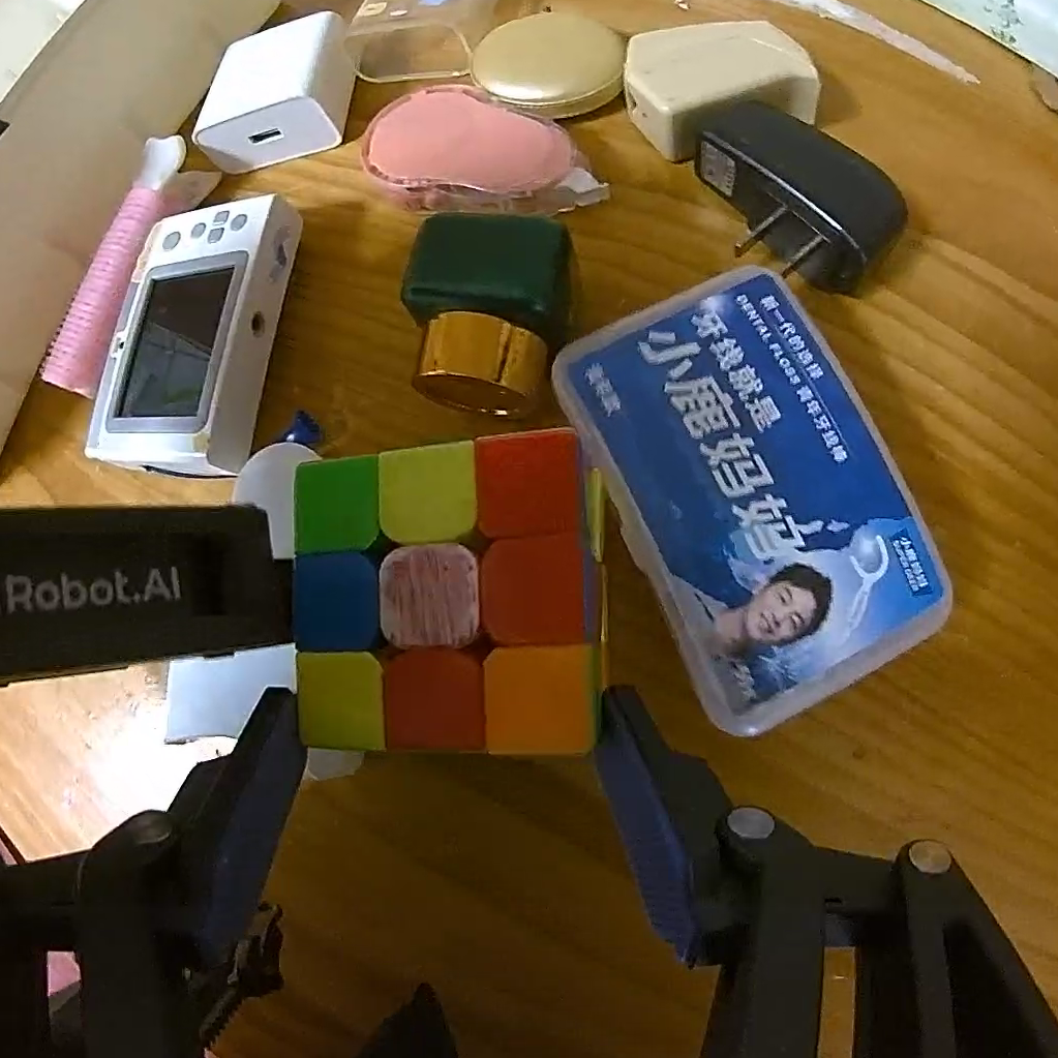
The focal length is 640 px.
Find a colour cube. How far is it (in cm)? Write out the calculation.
Location: (445, 568)
Edge pixels: (448, 444), (448, 750)
Apparent size = 750 − 444 = 306 px
Actual size ≈ 5.3 cm
Distance from the camera = focal length × actual size / apparent size = 640 × 5.3 / 306 = 11.1 cm
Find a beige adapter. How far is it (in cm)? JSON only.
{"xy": [687, 72], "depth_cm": 14.1}
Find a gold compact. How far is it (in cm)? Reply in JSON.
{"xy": [554, 63], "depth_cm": 16.3}
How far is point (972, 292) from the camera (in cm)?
13.1
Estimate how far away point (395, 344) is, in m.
0.180
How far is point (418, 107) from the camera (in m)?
0.174
